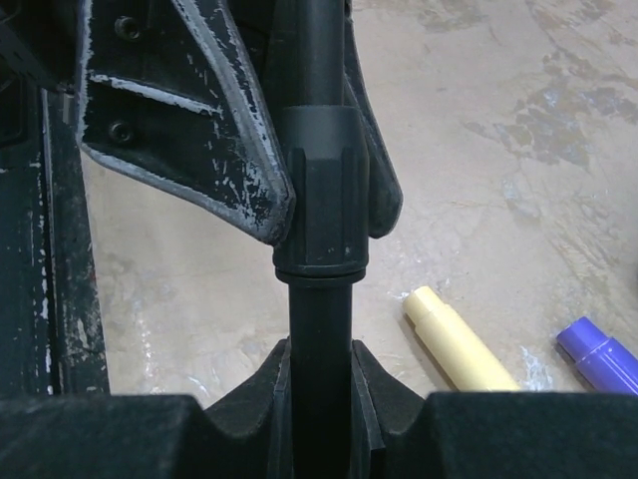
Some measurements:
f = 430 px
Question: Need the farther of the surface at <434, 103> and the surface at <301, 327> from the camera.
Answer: The surface at <434, 103>

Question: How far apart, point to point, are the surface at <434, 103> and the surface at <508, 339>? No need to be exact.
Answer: 251 millimetres

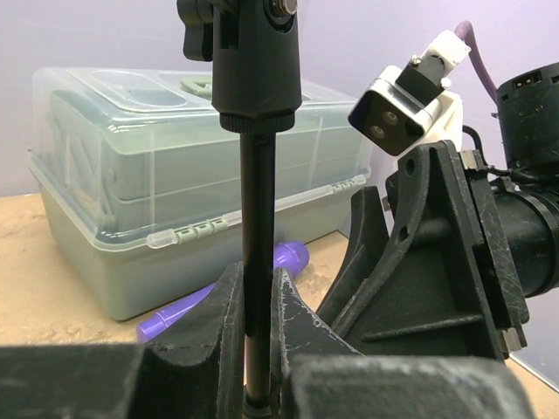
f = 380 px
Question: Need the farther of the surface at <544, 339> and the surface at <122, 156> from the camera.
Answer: The surface at <544, 339>

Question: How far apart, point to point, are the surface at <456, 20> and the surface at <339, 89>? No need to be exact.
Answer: 217 millimetres

